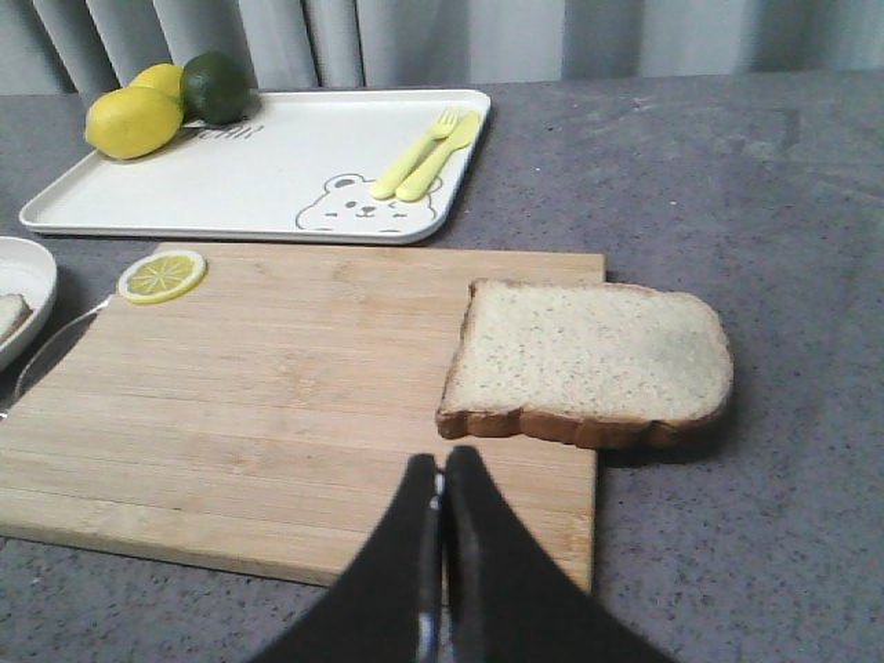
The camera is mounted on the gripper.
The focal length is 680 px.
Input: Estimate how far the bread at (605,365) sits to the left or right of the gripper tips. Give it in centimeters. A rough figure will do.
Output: 8 cm right
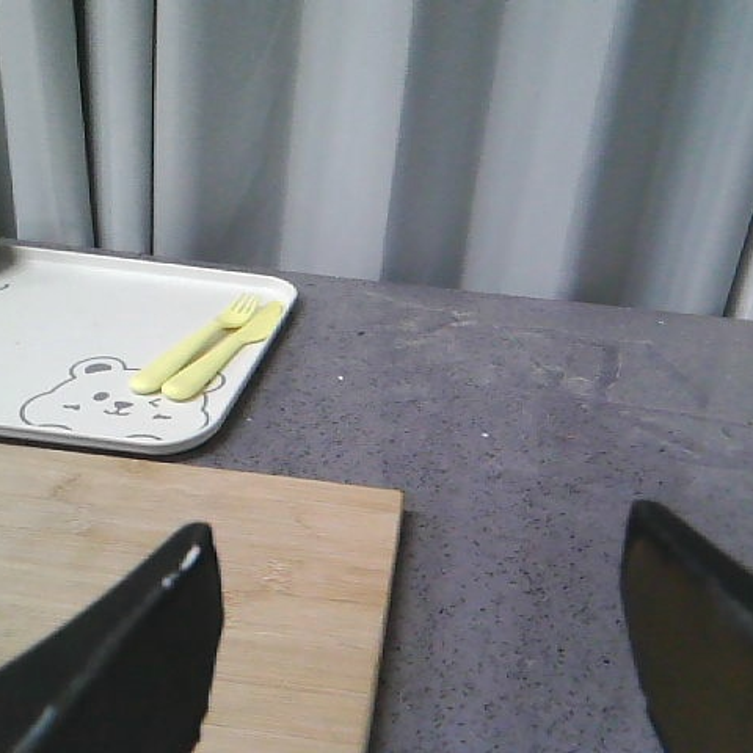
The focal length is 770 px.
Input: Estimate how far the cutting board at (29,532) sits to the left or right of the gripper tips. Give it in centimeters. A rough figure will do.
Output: 19 cm left
